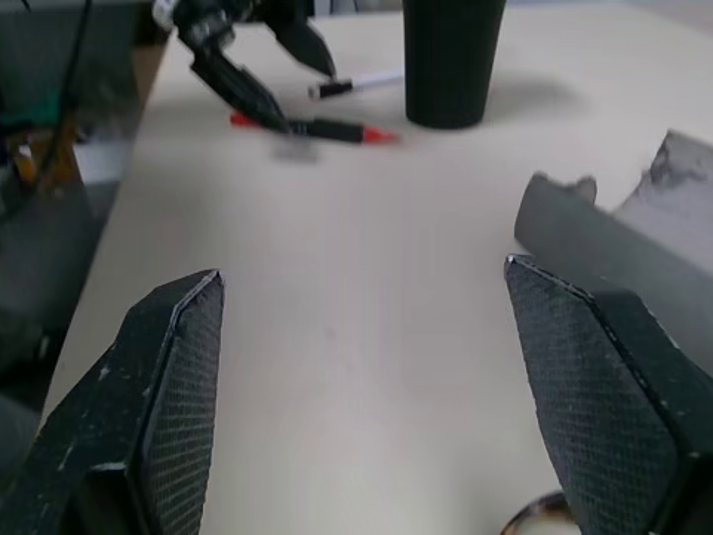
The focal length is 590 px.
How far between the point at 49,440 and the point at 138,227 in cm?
29.5

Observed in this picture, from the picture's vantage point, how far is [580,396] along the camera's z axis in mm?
80

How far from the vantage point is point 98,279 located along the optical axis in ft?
0.973

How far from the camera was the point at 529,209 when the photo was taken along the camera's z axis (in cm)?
29.7

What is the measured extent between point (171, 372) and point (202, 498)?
2.2 centimetres

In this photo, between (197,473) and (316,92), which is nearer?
(197,473)

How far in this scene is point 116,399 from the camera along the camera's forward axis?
6.3cm

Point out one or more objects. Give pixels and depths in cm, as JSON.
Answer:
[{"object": "black cap", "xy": [353, 85], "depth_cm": 50.8}]

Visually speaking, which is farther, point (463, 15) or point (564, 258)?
point (463, 15)

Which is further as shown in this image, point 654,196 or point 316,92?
point 316,92

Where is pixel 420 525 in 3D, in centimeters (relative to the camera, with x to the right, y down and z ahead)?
(2.0, 8.2, 19.1)

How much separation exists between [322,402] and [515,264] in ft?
0.476

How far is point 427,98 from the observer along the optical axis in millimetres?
427

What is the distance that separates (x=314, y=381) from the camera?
240 millimetres

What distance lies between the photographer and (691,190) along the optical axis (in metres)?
0.331

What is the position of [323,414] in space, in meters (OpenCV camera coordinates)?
(-0.012, 0.056, 0.227)

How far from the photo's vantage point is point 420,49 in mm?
408

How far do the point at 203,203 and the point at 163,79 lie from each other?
10.13 inches
